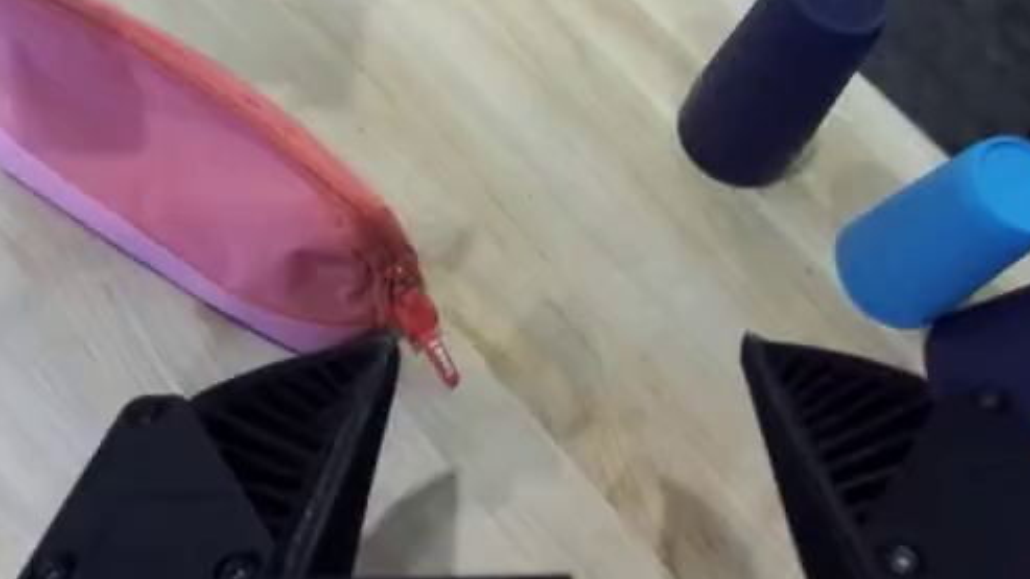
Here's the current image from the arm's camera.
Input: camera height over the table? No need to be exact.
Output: ~372 mm
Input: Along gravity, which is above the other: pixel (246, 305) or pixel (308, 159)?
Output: pixel (308, 159)
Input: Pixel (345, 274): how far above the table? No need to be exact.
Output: ~57 mm
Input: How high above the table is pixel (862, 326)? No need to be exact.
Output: ~0 mm
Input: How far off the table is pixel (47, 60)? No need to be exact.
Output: ~81 mm
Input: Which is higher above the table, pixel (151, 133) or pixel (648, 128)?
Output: pixel (151, 133)
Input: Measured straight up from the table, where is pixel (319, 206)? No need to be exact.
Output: ~82 mm
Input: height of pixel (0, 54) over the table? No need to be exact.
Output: ~75 mm
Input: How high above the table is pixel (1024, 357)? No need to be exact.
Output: ~62 mm
